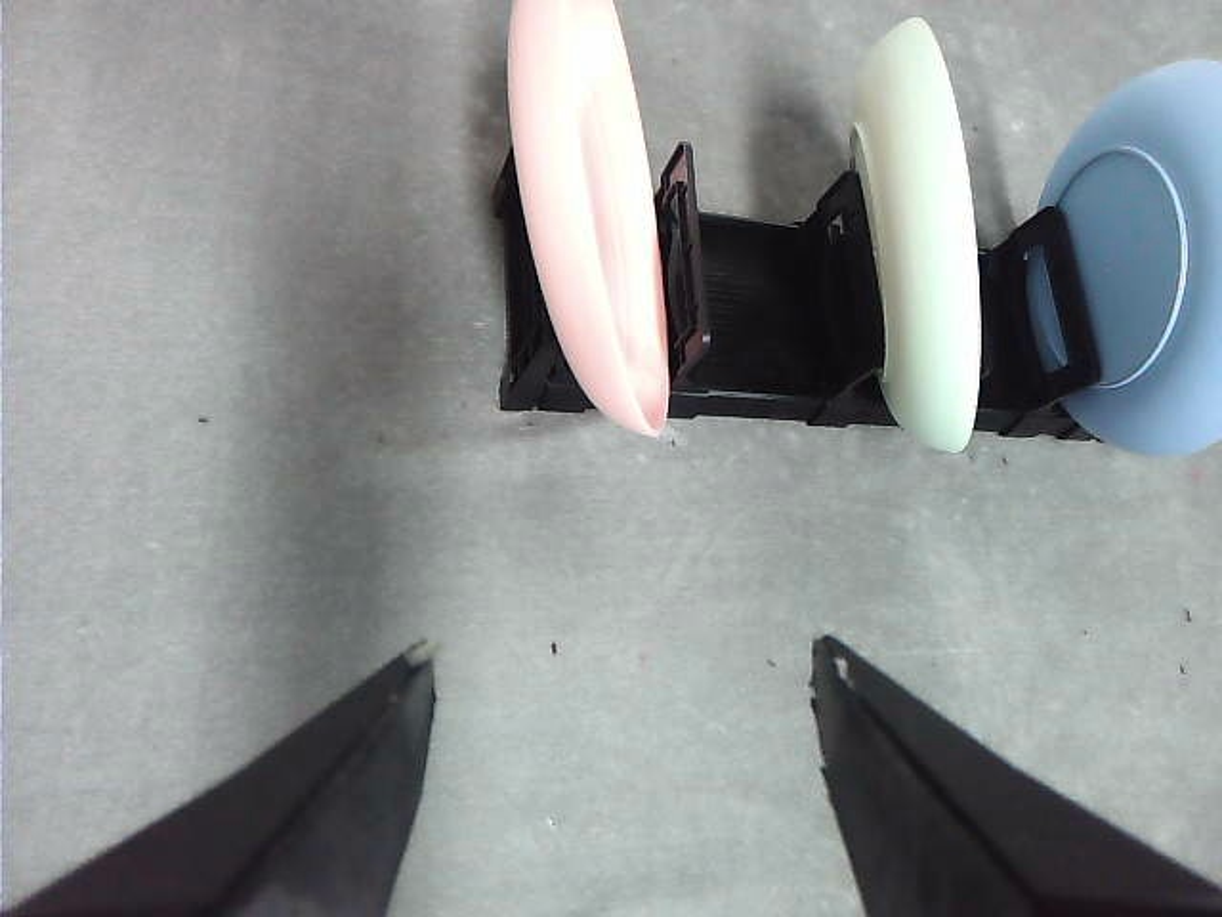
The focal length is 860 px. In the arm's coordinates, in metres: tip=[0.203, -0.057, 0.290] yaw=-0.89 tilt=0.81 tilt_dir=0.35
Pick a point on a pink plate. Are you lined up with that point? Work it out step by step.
Pink plate: at (585, 199)
Spot straight below the gripper: (417, 773)
Error right in the image ≈ 0.020 m
Error up in the image ≈ 0.166 m
Image right, in the arm's axes = (cos(yaw), sin(yaw)) = (cos(-0.89), sin(-0.89)) = (0.629, -0.777)
Image up, in the arm's axes = (-sin(yaw), cos(yaw)) = (0.777, 0.629)
Move = error right × image right + error up × image up = 0.020 × (0.629, -0.777) + 0.166 × (0.777, 0.629) = (0.142, 0.089) m
Target = tip + move = (0.203, -0.057) + (0.142, 0.089) = (0.345, 0.032) m
Distance to move = √(0.142² + 0.089²) = 0.168 m
Lined up (within 0.02 m)? 0.168 ≥ 0.02, so no
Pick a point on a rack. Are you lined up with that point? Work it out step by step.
Rack: at (755, 327)
Spot straight below the gripper: (417, 773)
Error right in the image ≈ 0.156 m
Error up in the image ≈ 0.228 m
Image right, in the arm's axes = (cos(yaw), sin(yaw)) = (cos(-0.89), sin(-0.89)) = (0.629, -0.777)
Image up, in the arm's axes = (-sin(yaw), cos(yaw)) = (0.777, 0.629)
Move = error right × image right + error up × image up = 0.156 × (0.629, -0.777) + 0.228 × (0.777, 0.629) = (0.275, 0.022) m
Target = tip + move = (0.203, -0.057) + (0.275, 0.022) = (0.478, -0.035) m
Distance to move = √(0.275² + 0.022²) = 0.276 m
Lined up (within 0.02 m)? 0.276 ≥ 0.02, so no
